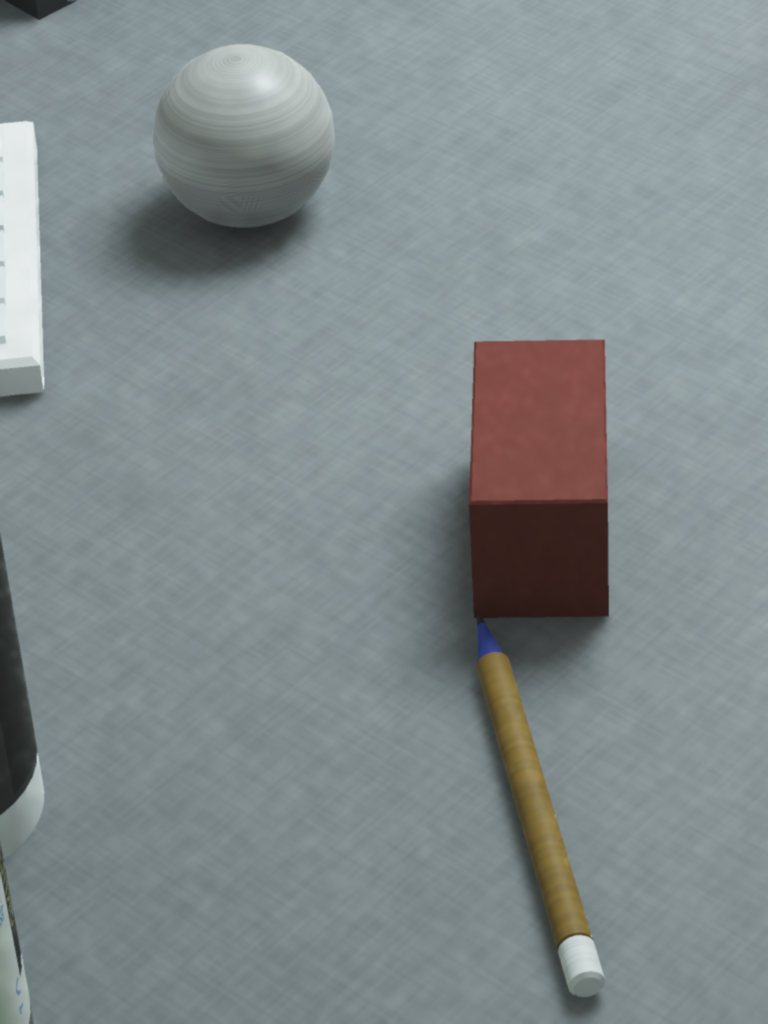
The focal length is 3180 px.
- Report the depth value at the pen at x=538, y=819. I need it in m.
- 0.790 metres, roughly.
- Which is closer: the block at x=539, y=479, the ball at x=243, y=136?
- The block is in front.
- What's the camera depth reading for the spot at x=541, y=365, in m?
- 0.876 metres from the camera.
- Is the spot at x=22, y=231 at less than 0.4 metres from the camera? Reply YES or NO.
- NO
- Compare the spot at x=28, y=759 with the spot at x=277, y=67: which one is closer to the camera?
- The spot at x=28, y=759 is closest.
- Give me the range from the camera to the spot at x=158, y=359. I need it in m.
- Maybe 0.955 metres.
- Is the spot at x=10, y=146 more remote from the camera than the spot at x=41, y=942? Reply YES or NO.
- YES
